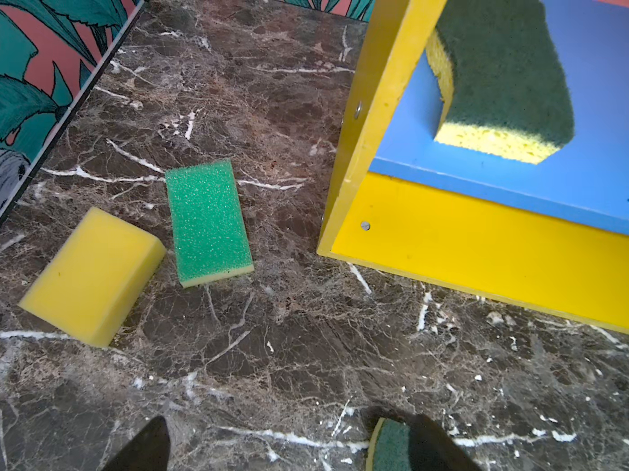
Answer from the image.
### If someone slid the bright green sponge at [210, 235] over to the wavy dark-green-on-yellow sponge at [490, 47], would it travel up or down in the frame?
up

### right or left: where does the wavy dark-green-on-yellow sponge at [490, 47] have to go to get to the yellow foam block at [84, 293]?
left

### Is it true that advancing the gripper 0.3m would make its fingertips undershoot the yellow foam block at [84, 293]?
no

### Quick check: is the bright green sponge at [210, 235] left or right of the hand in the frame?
left

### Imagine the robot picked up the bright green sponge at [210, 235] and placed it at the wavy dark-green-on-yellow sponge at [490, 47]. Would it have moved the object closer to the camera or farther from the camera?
closer

